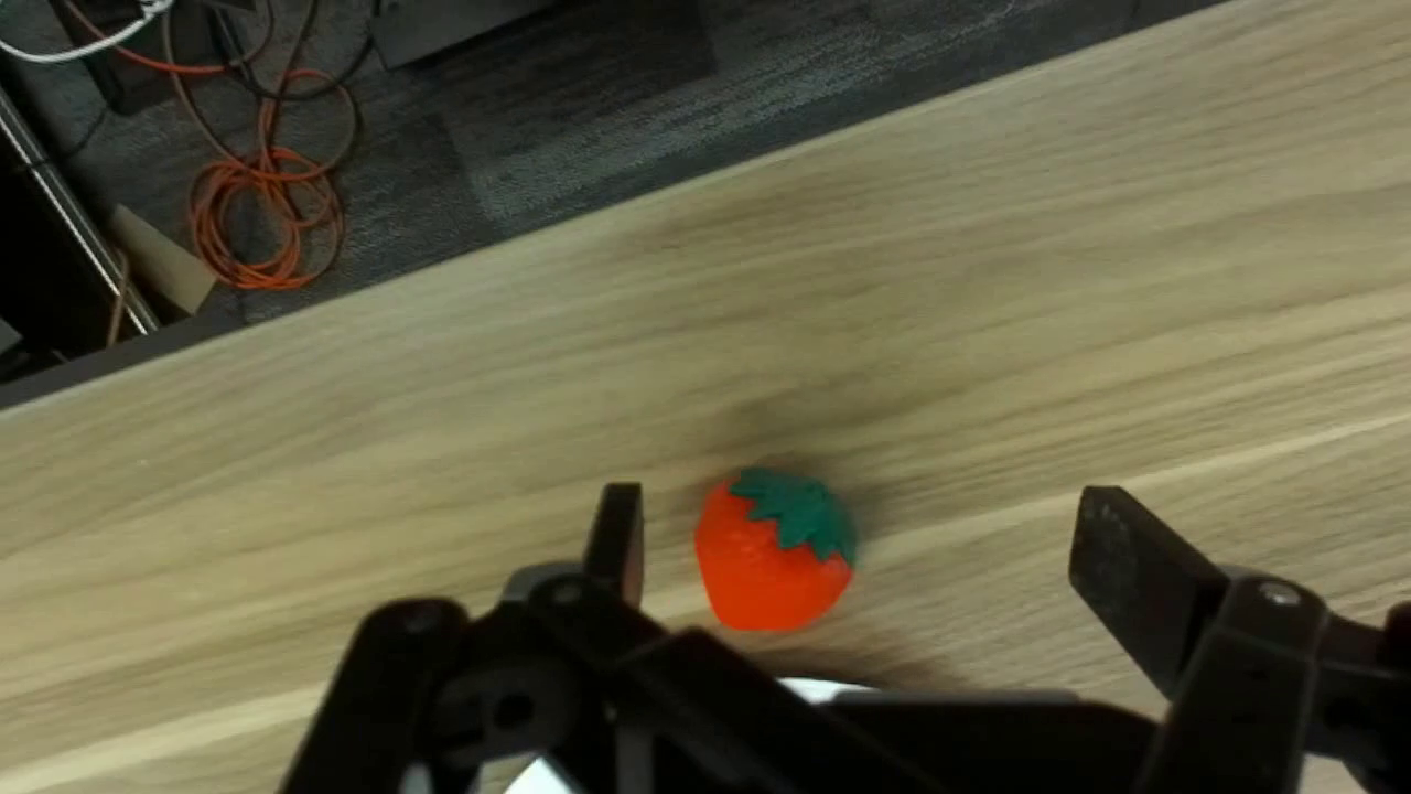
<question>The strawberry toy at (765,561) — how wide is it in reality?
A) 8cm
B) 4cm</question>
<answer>B)</answer>
